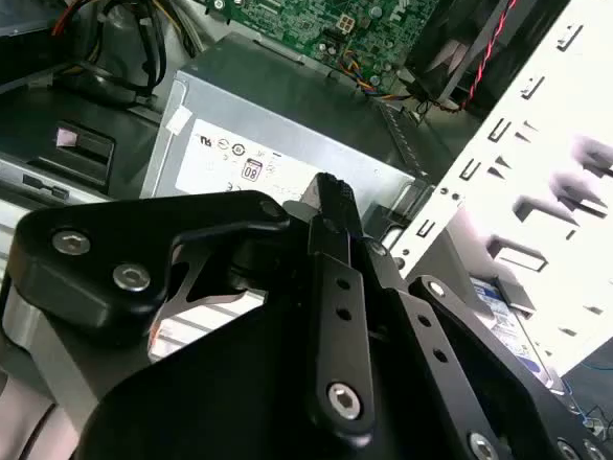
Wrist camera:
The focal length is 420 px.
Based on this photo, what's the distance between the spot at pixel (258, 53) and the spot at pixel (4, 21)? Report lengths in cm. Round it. 16 centimeters
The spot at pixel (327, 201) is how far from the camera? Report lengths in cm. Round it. 14 centimeters
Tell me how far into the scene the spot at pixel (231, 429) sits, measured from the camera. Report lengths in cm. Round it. 6 centimeters
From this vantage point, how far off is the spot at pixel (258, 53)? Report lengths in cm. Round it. 30 centimeters
